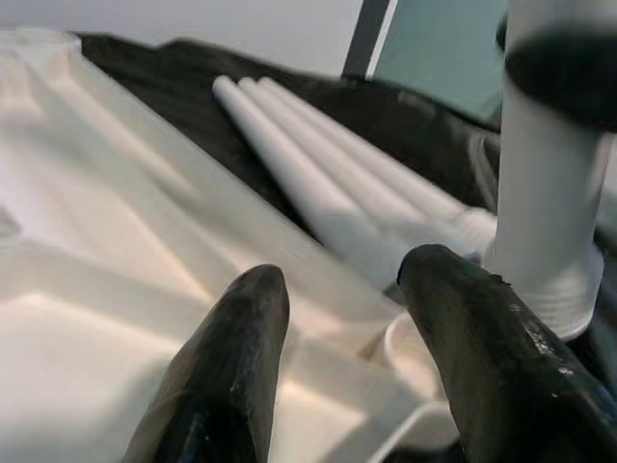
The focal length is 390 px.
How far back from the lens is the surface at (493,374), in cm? ~6.0 centimeters
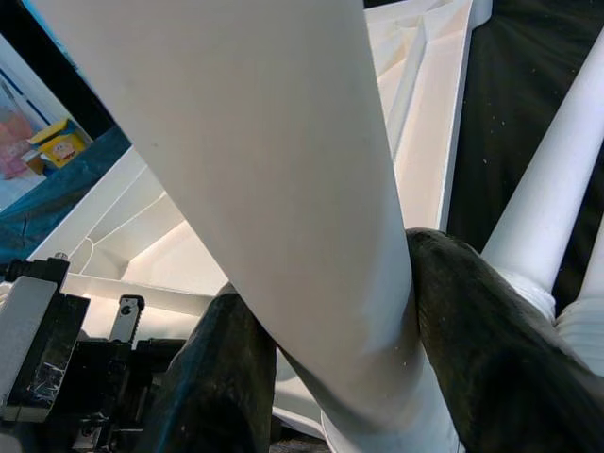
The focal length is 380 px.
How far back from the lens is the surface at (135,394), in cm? ~16.4 centimeters
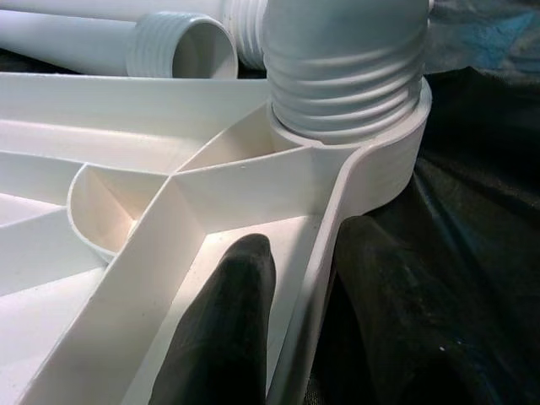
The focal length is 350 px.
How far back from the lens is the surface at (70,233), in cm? ~13.3 centimeters
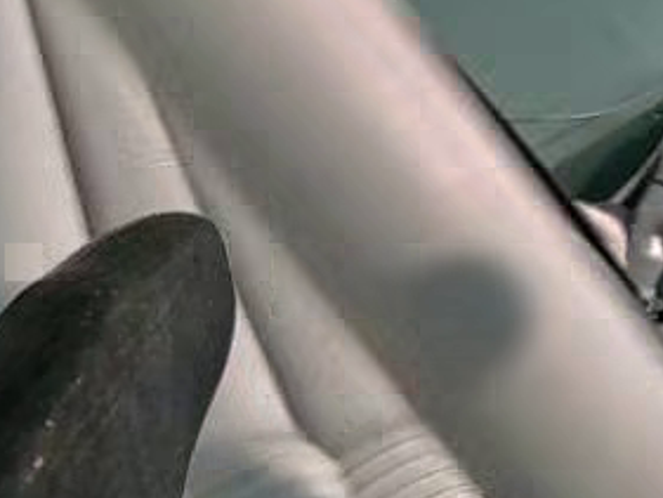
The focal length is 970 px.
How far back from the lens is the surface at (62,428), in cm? ~7.0 centimeters
